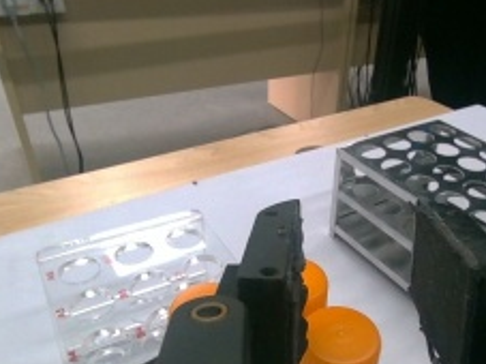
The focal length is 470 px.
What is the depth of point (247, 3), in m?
1.482
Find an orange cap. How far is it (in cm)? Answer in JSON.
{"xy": [339, 358], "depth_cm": 11.0}
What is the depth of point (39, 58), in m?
1.272
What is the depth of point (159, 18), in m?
1.375
